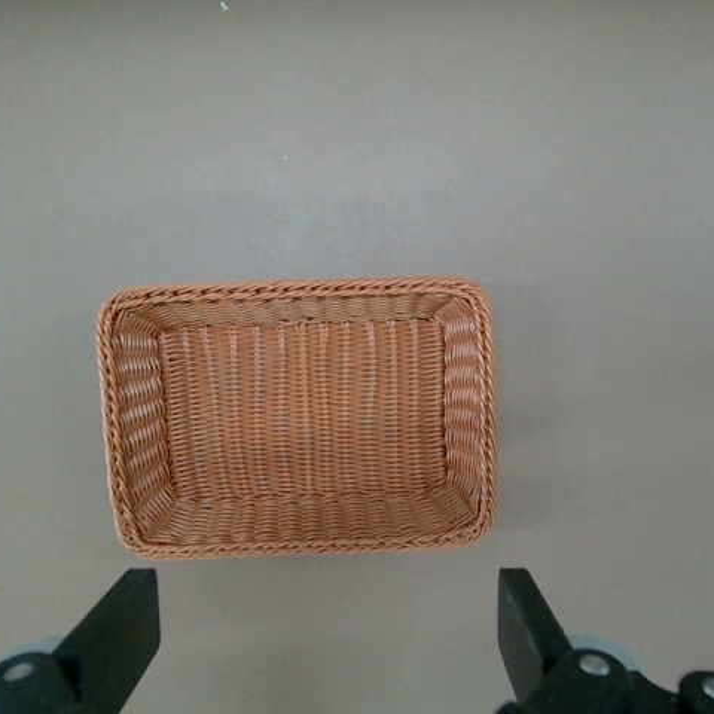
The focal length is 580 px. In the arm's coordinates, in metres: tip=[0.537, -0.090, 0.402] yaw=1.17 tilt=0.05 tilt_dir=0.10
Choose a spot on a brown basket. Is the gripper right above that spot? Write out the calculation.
Brown basket: pixel (287, 417)
Spot straight below the gripper: (346, 373)
Offset right in the picture ≈ -0.058 m
Offset up in the picture ≈ -0.042 m
Picture right, in the arm's axes = (cos(yaw), sin(yaw)) = (cos(1.17), sin(1.17)) = (0.390, 0.921)
Picture up, in the arm's axes = (-sin(yaw), cos(yaw)) = (-0.921, 0.390)
Move = offset right × picture right + offset up × picture up = -0.058 × (0.390, 0.921) + (-0.042) × (-0.921, 0.390) = (0.016, -0.070) m
New position = tip + move = (0.537, -0.090) + (0.016, -0.070) = (0.553, -0.160) m
Distance to move = √(0.016² + (-0.070)²) = 0.072 m
Lined up (within 0.02 m)? 0.072 ≥ 0.02, so no
